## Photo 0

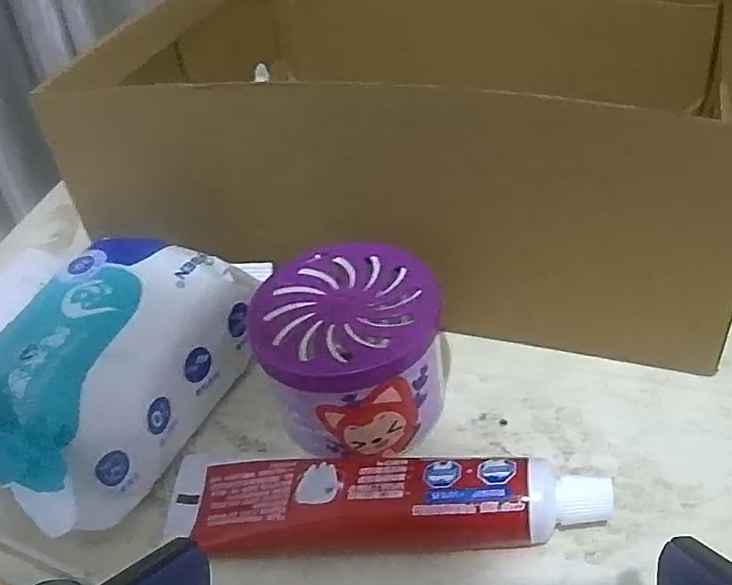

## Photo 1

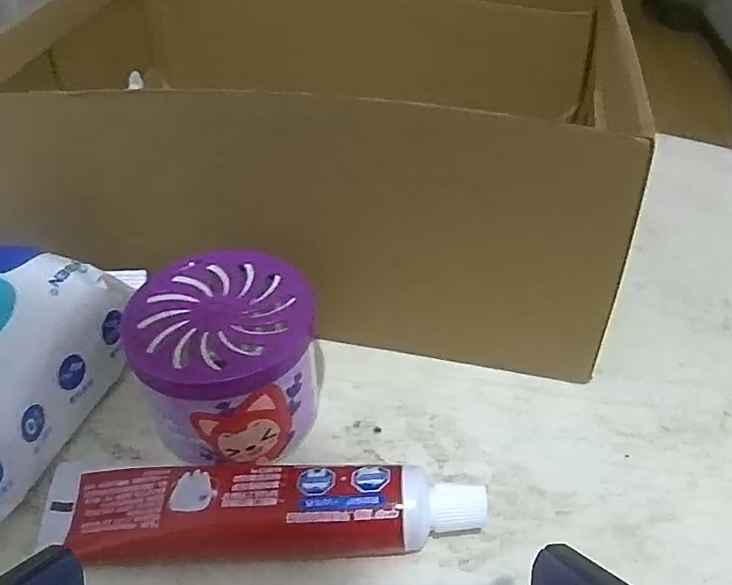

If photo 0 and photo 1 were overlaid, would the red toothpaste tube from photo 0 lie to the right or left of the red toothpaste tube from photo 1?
right
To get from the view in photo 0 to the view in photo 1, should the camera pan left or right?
right
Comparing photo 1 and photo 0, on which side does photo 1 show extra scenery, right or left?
right
